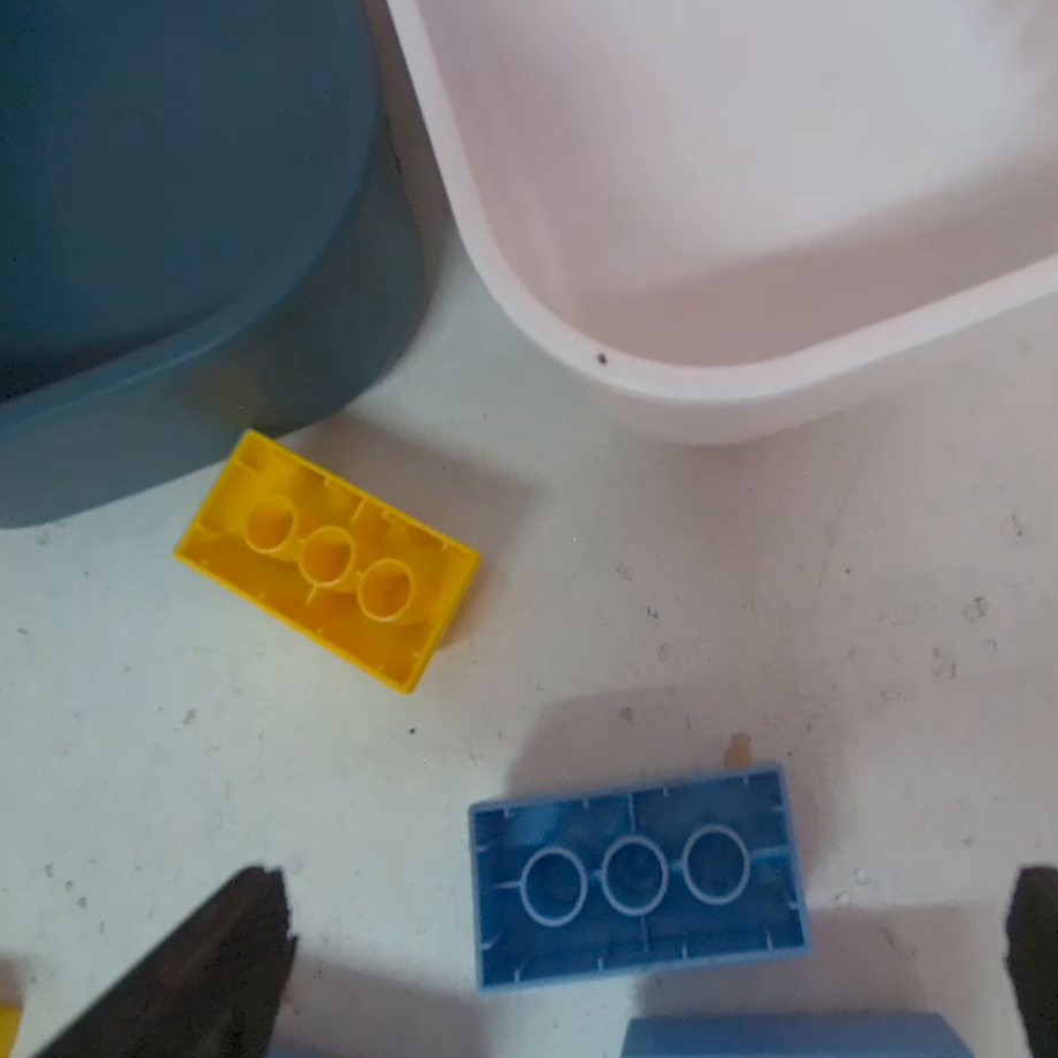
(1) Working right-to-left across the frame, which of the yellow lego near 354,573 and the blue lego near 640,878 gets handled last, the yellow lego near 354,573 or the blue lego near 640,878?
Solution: The yellow lego.
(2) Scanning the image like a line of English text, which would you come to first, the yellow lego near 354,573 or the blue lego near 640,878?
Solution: The yellow lego.
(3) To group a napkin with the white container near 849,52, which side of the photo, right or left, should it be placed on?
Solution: Right.
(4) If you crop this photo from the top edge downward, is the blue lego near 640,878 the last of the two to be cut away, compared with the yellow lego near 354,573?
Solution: Yes.
